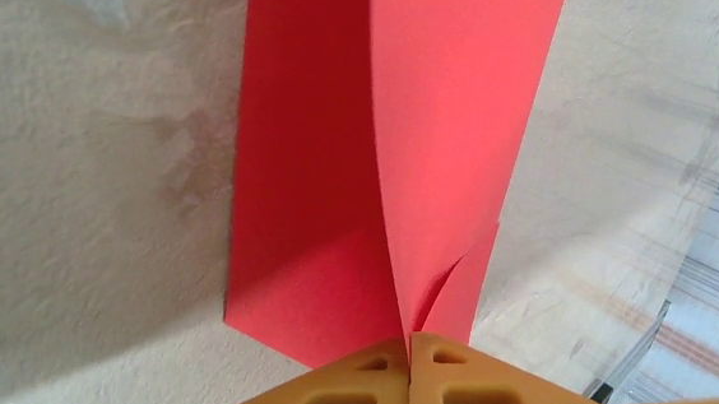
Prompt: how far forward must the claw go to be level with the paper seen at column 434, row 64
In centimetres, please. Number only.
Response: 3.2

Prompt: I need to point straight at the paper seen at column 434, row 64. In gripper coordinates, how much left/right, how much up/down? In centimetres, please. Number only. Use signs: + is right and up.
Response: (0.5, 4.8)

